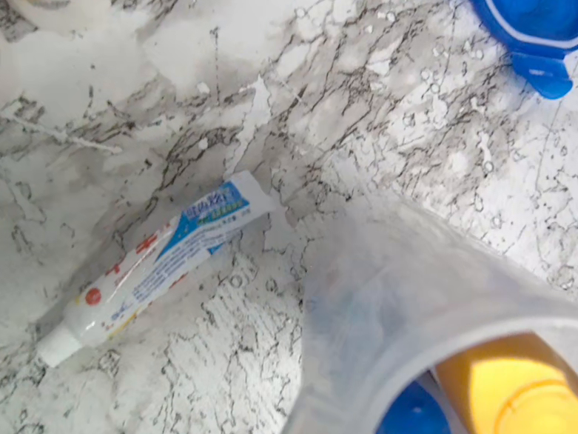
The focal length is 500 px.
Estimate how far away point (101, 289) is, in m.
0.182
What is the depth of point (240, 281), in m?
0.213
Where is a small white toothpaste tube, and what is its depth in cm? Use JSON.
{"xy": [163, 258], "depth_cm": 19.3}
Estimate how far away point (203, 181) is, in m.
0.212
